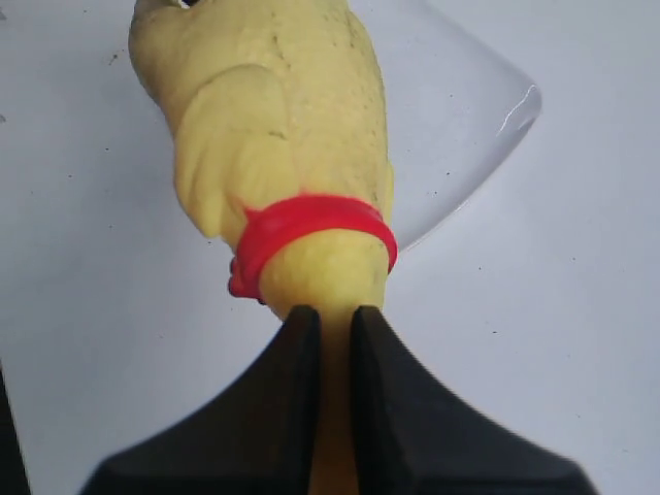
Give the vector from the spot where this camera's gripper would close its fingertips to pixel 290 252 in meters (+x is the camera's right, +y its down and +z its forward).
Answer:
(-0.011, -0.027, 0.004)

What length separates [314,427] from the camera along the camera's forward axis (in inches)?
4.31

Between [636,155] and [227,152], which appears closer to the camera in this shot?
[227,152]

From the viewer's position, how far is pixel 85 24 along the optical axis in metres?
0.439

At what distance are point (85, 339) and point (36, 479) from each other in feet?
0.281

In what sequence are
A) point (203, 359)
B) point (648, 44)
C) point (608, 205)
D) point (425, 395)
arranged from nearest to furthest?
1. point (425, 395)
2. point (203, 359)
3. point (608, 205)
4. point (648, 44)

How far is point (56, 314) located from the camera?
348 mm

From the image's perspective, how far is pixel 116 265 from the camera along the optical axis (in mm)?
362

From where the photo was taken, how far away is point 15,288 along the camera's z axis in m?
0.354

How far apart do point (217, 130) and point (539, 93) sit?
0.365m

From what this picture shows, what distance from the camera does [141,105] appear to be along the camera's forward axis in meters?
0.411

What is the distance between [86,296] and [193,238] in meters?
0.081

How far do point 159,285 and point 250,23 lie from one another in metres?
0.256

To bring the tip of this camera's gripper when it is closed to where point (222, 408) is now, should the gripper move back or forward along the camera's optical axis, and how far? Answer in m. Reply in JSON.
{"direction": "back", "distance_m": 0.048}

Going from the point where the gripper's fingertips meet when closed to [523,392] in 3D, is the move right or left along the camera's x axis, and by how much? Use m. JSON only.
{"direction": "right", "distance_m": 0.129}

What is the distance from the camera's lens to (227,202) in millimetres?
134

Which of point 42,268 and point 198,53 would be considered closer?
point 198,53

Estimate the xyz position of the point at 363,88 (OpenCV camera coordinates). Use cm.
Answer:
(1.0, -4.0, 14.8)

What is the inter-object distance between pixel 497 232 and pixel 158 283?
0.250 m

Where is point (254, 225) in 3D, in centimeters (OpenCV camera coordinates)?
(-1.9, 0.0, 12.9)

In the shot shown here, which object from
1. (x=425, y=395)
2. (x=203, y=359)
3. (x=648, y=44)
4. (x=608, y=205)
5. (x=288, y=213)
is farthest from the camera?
(x=648, y=44)

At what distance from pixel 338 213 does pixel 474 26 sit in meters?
0.388

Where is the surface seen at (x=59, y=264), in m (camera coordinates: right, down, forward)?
(-0.190, 0.027, 0.361)

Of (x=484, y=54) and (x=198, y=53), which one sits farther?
(x=484, y=54)

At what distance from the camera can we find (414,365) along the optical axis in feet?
0.290

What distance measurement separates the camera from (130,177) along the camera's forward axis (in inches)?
15.25

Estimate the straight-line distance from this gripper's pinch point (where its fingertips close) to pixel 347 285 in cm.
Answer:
2.0
